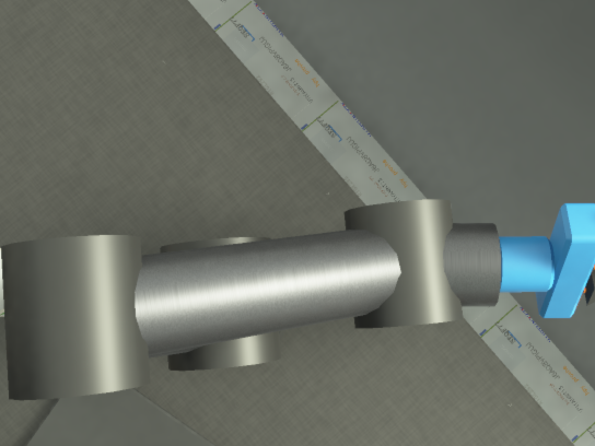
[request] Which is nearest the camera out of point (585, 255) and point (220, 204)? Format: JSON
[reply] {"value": "point (585, 255)"}
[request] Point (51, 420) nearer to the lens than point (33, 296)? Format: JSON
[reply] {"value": false}
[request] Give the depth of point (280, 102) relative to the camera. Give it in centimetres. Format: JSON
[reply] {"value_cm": 170.9}
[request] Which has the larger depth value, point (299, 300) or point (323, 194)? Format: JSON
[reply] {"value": "point (323, 194)"}
